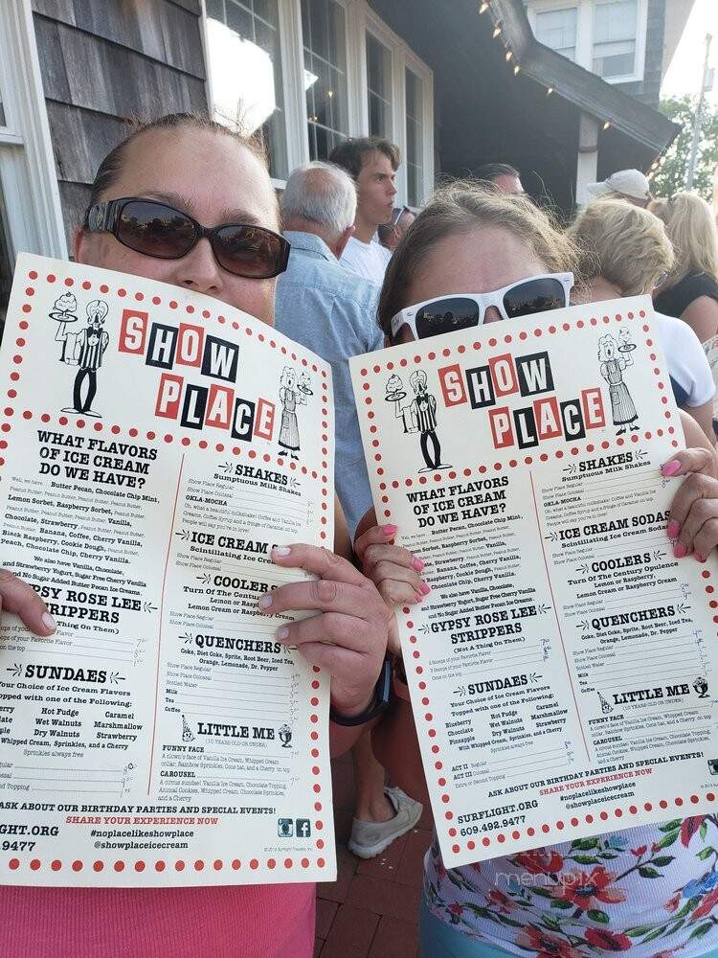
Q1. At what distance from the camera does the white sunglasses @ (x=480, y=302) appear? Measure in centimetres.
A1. 55.1cm

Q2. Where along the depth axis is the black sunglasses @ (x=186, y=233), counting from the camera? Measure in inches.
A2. 20.6in

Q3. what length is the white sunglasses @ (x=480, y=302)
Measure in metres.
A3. 0.136m

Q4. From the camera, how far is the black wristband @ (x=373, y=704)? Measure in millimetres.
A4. 523mm

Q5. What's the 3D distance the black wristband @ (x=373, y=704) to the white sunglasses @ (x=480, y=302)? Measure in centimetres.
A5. 29.8cm

